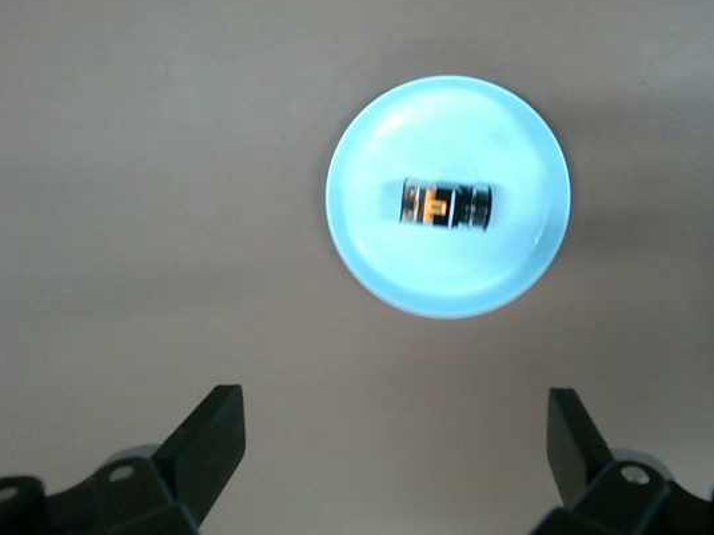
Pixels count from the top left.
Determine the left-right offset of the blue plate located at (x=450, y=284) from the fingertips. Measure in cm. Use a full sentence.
The off-center distance of the blue plate located at (x=450, y=284) from the gripper centerline is 2.7 cm to the right.
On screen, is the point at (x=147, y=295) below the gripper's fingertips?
No.
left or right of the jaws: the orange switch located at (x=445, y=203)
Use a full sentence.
Compared with the jaws, the orange switch located at (x=445, y=203) is off to the right.
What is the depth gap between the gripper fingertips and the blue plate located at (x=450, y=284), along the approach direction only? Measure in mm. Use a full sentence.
Counting only the direction the gripper points, the blue plate located at (x=450, y=284) is ahead of the jaw tips by 255 mm.
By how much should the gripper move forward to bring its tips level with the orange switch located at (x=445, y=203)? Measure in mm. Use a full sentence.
In the gripper's forward direction, the gap from the tips to the orange switch located at (x=445, y=203) measures 217 mm.
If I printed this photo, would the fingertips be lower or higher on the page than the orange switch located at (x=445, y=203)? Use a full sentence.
In the photo, the fingertips appear lower than the orange switch located at (x=445, y=203).
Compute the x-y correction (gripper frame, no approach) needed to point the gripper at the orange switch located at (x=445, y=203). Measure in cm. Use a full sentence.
The sideways and vertical offset from the gripper's axis to the orange switch located at (x=445, y=203) is 2.2 cm to the right and 5.6 cm up.
